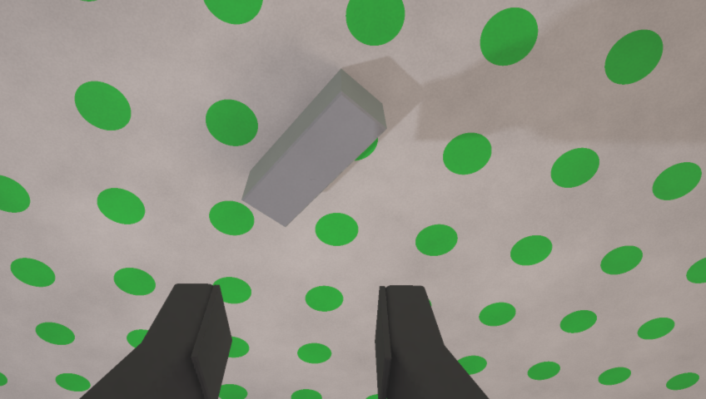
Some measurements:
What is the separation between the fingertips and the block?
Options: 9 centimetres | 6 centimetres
6 centimetres
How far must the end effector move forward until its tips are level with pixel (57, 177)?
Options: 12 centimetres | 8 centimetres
8 centimetres
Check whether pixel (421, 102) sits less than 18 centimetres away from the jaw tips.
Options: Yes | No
Yes
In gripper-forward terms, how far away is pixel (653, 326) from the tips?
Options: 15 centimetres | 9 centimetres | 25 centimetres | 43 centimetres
9 centimetres
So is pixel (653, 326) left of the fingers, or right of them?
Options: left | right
right
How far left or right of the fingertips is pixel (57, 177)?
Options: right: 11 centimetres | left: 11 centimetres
left: 11 centimetres
